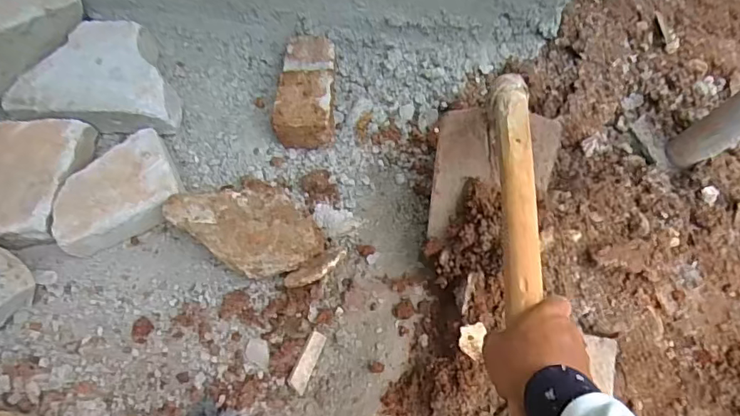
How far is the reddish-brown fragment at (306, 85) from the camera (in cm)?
90.2
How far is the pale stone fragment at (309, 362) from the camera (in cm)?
76.4
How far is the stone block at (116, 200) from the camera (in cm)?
81.5
